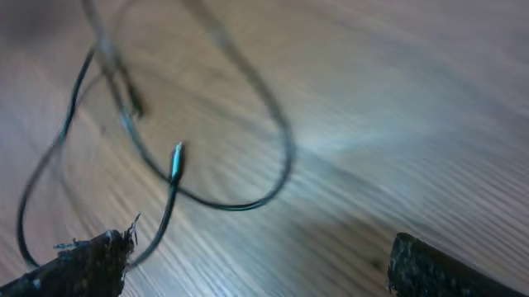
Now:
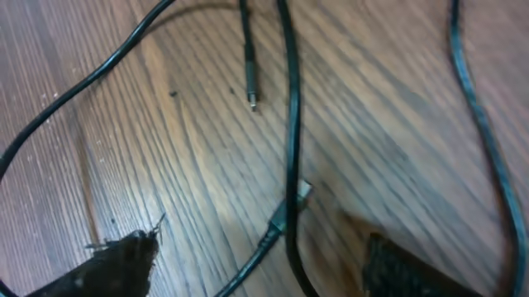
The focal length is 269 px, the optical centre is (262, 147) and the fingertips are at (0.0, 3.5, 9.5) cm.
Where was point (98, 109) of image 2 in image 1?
[67, 158]
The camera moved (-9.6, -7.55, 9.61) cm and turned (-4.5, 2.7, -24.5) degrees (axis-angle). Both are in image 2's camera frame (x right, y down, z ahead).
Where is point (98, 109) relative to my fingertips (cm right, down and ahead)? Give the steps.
Match in image 1: (67, 158)
Lens distortion: small
Corrected for the turn = (67, 158) rotated by (4.5, -2.7, 24.5) degrees = (63, 49)
Parallax in y = 49 - 109 = -60 px
Pixels from centre = 49 - 147 = -98 px
Depth = (focal length * move down - pixels from centre * move ahead) / parallax = (269 * (-7.55) - (-98) * 9.61) / (-60) = (-2030.95 - (-941.78)) / (-60) = -1089.17 / (-60) = 18.2 cm
Right of the camera = (x - centre x) * depth / focal length = (98 - 262) * 18.2 / 269 = -11.1 cm
Down from the camera = (y - centre y) * depth / focal length = (109 - 147) * 18.2 / 269 = -2.6 cm
Offset = (right, down, depth) - fingertips = (-11.1, -2.6, 18.2) - (0.0, 3.5, 9.5) = (-11.1, -6.1, 8.7) cm
Between the fingers? no
